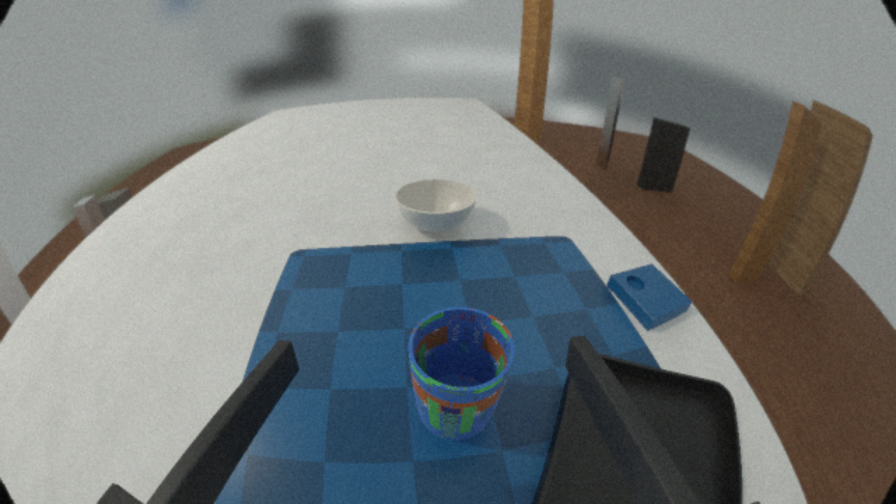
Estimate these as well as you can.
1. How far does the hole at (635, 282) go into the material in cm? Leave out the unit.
0.6
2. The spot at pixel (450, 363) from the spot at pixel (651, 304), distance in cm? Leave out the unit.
19.8
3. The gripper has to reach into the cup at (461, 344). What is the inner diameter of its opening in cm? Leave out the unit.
4.9
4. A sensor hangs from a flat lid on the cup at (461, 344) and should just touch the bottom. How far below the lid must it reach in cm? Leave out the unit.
6.4
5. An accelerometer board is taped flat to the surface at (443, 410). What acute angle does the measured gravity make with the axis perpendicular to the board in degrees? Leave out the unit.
89
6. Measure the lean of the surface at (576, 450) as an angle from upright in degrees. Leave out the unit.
90
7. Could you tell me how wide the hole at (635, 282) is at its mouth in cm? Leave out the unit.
2.2
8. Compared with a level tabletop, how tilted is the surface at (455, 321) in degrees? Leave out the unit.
90
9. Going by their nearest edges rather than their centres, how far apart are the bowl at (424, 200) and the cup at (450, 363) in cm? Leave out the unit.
16.5
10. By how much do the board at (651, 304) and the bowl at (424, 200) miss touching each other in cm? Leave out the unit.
16.6
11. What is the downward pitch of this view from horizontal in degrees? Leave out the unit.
35
